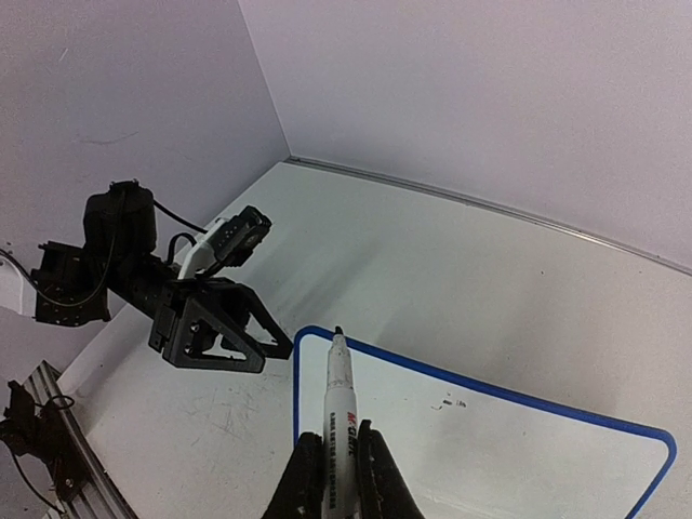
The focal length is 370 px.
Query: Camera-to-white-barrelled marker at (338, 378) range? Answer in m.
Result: 0.111 metres
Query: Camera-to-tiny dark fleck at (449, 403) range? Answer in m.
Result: 0.230 metres
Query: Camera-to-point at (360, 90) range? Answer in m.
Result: 0.653 metres
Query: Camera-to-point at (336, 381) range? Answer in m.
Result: 0.110 metres
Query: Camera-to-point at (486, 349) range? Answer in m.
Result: 0.436 metres
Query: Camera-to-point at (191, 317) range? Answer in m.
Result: 0.280 metres
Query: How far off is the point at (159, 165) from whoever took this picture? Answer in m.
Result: 0.663 metres
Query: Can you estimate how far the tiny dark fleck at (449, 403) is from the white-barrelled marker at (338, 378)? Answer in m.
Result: 0.153 metres
